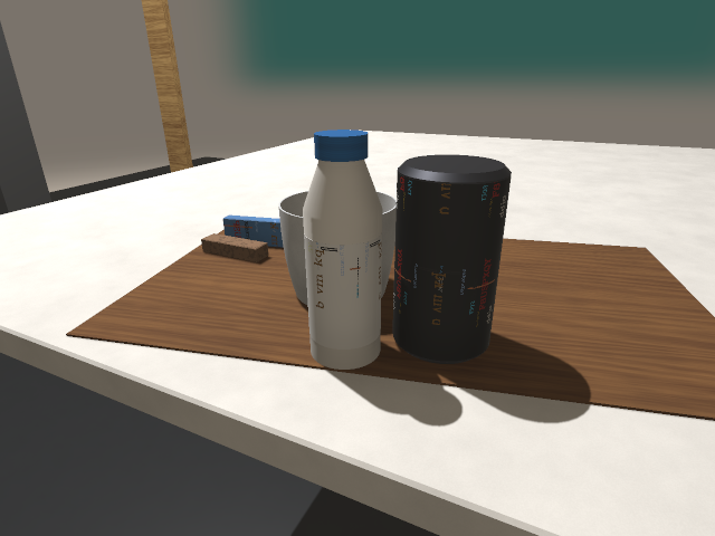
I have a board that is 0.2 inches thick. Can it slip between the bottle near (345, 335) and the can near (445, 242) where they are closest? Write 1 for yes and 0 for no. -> 1
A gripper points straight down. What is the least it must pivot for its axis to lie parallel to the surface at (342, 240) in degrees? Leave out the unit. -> 1
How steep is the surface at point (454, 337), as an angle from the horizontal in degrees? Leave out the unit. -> 90
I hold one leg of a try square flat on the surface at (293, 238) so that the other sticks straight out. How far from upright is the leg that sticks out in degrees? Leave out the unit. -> 88
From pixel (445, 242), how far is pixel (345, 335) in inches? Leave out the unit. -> 3.2
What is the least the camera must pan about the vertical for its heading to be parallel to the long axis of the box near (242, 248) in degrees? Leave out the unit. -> 64
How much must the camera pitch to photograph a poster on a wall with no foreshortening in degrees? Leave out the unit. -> 24
